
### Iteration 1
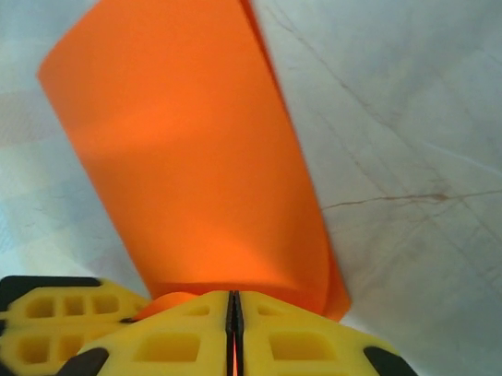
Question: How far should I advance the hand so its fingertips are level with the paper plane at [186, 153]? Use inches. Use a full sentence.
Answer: Counting only the direction the gripper points, the paper plane at [186, 153] is ahead of the jaw tips by 1.5 inches.

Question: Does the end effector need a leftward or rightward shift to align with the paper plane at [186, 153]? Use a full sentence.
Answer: To reach the paper plane at [186, 153], the hand has to go left.


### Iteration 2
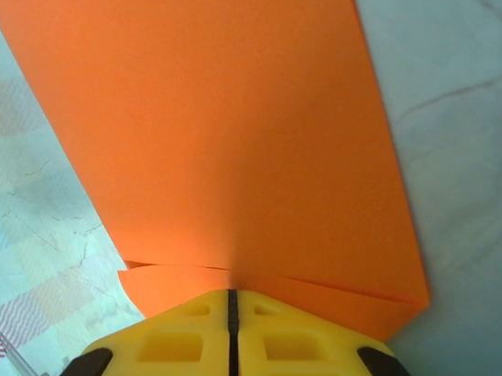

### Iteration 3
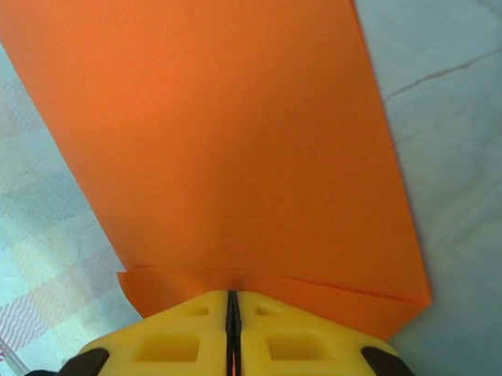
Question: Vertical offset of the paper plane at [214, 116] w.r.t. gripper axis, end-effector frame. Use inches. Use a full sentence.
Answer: To bring the jaws onto the paper plane at [214, 116] vertically in the wrist view, the gripper should travel 2.0 inches up.


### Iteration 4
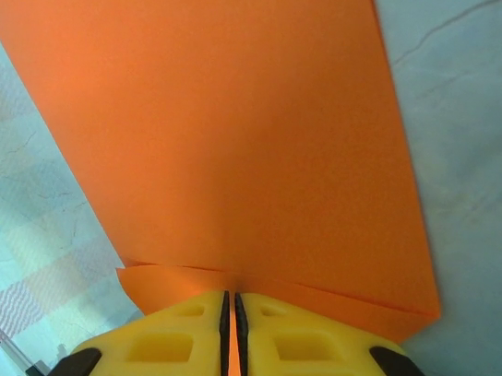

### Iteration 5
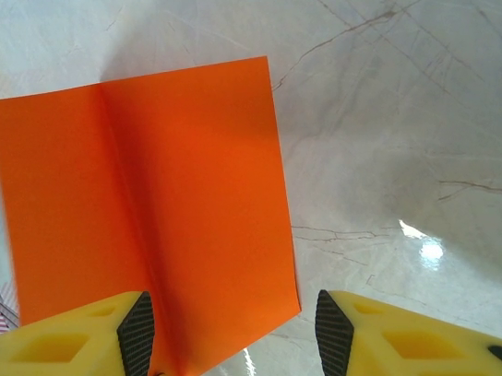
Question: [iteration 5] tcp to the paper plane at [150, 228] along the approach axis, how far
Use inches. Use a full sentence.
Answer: The fingertips would draw level with the paper plane at [150, 228] after a forward move of 2.9 inches.

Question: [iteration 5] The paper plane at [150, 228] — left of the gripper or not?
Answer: yes

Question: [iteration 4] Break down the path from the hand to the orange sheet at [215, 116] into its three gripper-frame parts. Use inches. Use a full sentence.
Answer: Relative to the jaws and in their own frame, the orange sheet at [215, 116] is 0.2 inches to the left, 1.9 inches up and 0.3 inches forward.

